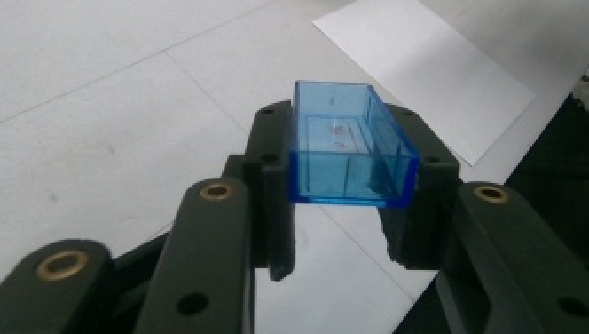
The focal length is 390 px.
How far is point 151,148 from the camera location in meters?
0.199

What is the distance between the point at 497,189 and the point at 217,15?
228 millimetres

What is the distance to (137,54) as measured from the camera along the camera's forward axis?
229mm

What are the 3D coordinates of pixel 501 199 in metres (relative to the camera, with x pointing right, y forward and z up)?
(0.043, 0.078, -0.007)

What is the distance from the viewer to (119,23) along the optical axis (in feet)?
0.778

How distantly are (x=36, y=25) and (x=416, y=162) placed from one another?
9.29 inches

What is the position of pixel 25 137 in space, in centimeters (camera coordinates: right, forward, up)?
(-12.8, 18.8, 1.4)

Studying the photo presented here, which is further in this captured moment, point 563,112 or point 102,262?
point 563,112

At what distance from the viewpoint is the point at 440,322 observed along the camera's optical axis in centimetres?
19.1

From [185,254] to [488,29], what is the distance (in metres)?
0.342

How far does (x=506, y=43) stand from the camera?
1.039 feet

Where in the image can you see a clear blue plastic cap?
(348,146)

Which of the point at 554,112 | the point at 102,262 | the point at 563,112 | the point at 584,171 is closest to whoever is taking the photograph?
the point at 102,262

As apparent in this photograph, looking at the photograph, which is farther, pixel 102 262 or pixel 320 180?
pixel 320 180

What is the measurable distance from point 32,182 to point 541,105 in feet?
1.082

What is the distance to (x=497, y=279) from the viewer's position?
0.062 m

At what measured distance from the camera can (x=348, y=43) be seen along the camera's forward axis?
0.273 m

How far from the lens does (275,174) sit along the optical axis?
0.083 m
